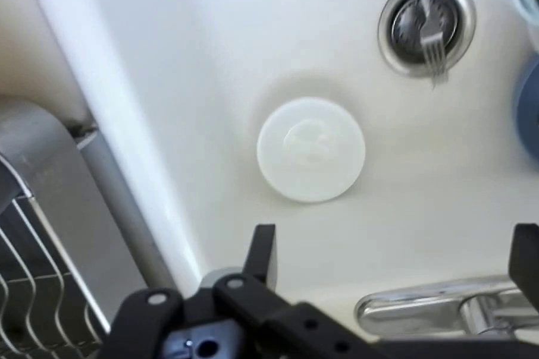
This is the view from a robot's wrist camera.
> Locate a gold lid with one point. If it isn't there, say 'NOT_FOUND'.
NOT_FOUND
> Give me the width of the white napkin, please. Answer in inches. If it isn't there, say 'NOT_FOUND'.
NOT_FOUND
